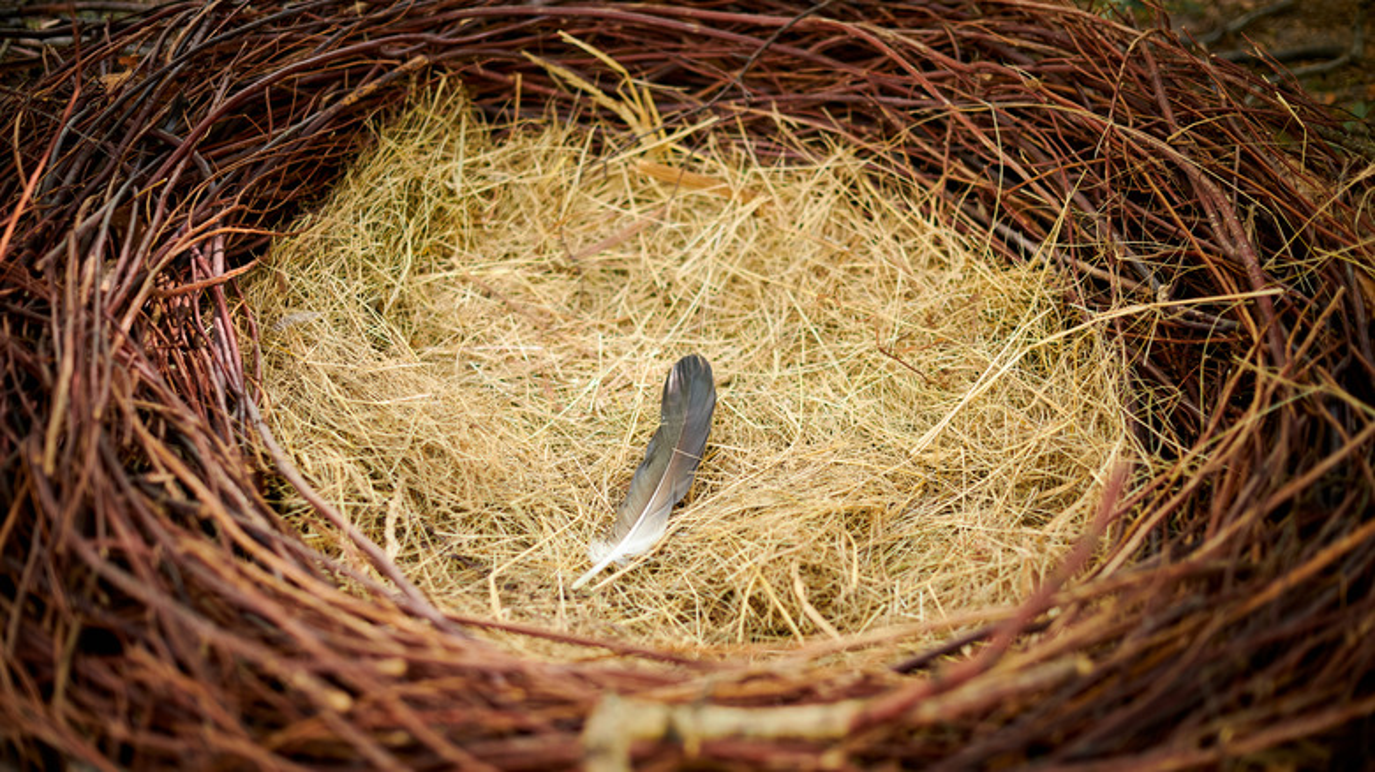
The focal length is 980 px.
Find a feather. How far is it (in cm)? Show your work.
Location: (661, 466)
Edges: (575, 589), (709, 363)
Apparent size = √((709 - 575)² + (589 - 363)²) = 263 px
True size ≈ 15.0 cm
Distance = focal length · true size / apparent size = 980 · 15.0 / 263 = 55.9 cm
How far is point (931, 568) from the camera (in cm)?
53.7
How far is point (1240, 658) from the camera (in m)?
0.39
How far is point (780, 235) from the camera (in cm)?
69.1
